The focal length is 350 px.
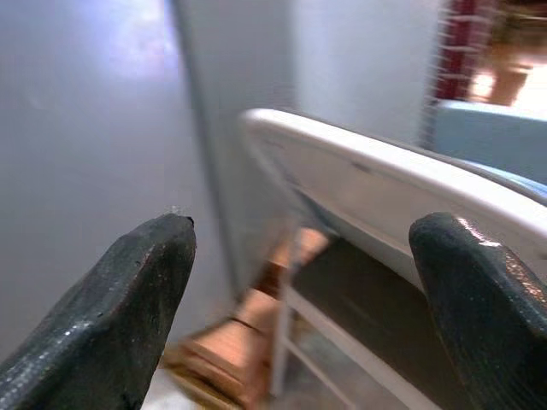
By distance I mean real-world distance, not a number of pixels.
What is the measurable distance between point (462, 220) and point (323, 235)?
0.571 m

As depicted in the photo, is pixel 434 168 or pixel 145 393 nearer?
pixel 145 393

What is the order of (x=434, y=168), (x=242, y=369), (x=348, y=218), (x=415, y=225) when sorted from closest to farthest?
(x=415, y=225) → (x=434, y=168) → (x=348, y=218) → (x=242, y=369)

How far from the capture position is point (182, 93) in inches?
19.09

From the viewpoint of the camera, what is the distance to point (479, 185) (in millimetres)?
218

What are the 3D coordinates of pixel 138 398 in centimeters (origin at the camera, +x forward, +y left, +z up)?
(7.1, 2.8, -4.1)

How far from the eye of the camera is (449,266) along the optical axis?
80 mm

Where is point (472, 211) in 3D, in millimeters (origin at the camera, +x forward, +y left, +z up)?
(229, -132, -6)

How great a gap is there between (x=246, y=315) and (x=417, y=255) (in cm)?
77.3

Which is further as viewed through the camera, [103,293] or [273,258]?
[273,258]

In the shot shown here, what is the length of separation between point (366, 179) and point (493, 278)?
24.6 centimetres

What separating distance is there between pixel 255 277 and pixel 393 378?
1.436 feet

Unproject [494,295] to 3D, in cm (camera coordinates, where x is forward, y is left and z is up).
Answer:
(6.6, -4.2, -1.8)

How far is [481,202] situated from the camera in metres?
0.216

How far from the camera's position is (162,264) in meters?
0.076

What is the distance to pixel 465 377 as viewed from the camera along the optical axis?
7.6 centimetres

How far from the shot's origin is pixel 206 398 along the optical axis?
834mm

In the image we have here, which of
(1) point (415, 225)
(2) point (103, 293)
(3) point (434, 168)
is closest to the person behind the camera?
(2) point (103, 293)

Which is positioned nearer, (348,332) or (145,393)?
(145,393)

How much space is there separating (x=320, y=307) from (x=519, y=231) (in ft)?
1.229

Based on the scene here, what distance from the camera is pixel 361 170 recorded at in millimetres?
297

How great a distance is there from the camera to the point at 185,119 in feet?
1.658
